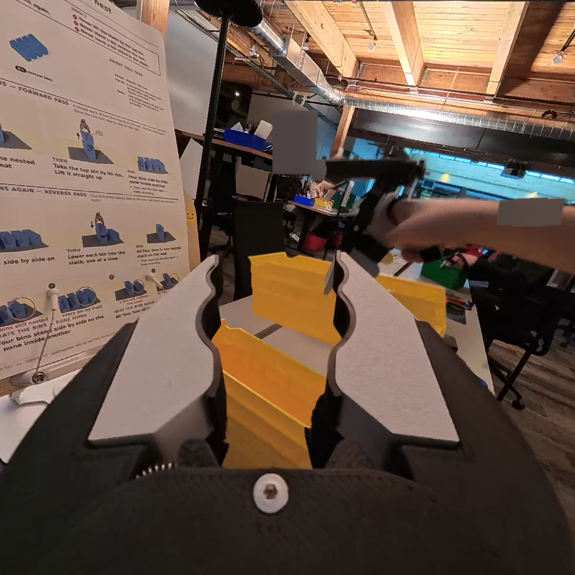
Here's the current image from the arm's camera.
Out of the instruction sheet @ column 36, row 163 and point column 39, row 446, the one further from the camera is the instruction sheet @ column 36, row 163.
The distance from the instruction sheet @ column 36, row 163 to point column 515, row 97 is 6373 mm.
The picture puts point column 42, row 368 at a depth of 314 mm.
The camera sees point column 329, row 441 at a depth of 336 mm.
